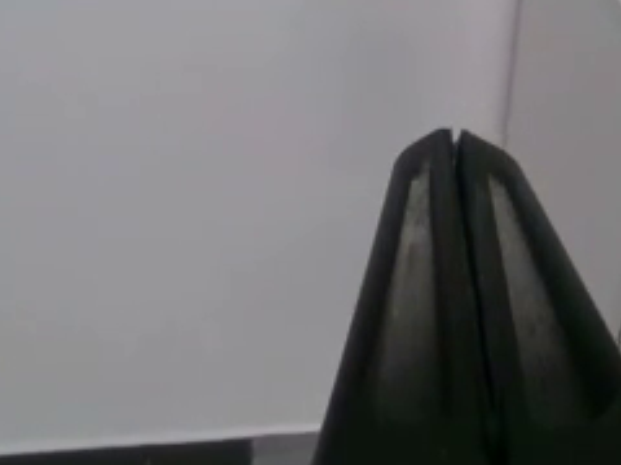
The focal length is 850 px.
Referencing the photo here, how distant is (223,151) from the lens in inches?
25.01

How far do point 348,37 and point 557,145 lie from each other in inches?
6.63

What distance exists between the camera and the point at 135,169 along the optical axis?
0.645 m

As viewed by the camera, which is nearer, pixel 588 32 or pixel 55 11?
pixel 588 32

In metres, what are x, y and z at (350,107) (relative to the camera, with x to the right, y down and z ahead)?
(0.029, -0.091, 0.608)

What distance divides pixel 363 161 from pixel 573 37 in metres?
0.239

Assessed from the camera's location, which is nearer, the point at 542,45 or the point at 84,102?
the point at 542,45

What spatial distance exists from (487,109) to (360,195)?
0.122 meters

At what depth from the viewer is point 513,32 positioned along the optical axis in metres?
0.564

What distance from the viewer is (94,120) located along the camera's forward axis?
2.004 ft

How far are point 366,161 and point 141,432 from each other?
1.377ft

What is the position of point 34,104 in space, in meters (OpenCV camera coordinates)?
(-0.189, -0.089, 0.600)

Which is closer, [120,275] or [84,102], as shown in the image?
[84,102]

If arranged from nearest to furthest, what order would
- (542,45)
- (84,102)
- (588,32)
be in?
1. (588,32)
2. (542,45)
3. (84,102)

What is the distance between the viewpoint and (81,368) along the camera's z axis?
81.5cm

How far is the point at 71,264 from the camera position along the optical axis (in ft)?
2.348

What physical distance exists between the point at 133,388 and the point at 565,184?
51.9 centimetres

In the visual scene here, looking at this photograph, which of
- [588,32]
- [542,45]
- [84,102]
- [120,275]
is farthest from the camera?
[120,275]

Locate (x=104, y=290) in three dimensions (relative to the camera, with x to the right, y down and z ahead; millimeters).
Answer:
(-172, 48, 738)

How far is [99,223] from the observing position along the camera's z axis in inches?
26.90

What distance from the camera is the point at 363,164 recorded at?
64.7cm

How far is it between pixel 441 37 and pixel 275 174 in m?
0.167

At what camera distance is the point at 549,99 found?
0.484 m
